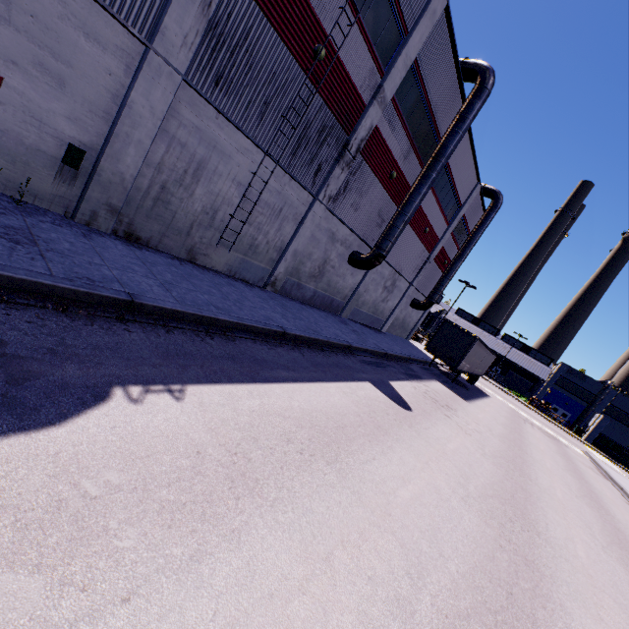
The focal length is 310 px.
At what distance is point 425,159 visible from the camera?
1953cm

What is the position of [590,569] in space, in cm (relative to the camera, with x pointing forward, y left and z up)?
(755, -662, -612)

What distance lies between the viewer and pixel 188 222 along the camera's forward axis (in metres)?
11.2

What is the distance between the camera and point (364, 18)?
11.8 meters

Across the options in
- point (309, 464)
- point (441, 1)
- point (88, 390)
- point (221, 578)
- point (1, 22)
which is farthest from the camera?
point (441, 1)

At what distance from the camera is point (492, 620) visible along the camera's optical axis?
427 centimetres

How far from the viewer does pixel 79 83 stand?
296 inches

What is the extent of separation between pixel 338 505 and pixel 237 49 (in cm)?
1205

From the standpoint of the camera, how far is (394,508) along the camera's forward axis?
5348mm

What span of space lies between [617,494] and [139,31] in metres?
33.2

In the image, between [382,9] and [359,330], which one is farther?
[359,330]

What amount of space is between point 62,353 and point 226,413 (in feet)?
7.98

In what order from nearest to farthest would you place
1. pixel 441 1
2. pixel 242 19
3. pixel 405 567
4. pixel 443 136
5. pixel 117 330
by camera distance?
1. pixel 405 567
2. pixel 117 330
3. pixel 242 19
4. pixel 441 1
5. pixel 443 136

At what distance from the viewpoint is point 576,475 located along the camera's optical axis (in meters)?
18.6

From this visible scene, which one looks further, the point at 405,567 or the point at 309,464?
the point at 309,464

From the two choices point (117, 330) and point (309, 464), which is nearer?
point (309, 464)

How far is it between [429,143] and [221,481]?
21156 millimetres

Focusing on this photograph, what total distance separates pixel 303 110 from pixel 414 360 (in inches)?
727

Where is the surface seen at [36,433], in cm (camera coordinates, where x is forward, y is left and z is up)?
(312, 275, -118)

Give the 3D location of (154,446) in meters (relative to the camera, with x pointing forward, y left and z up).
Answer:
(3.76, 1.91, -1.58)

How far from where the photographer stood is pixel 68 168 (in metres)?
8.20

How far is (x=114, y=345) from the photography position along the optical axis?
5.11m

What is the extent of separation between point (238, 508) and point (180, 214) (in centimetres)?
989
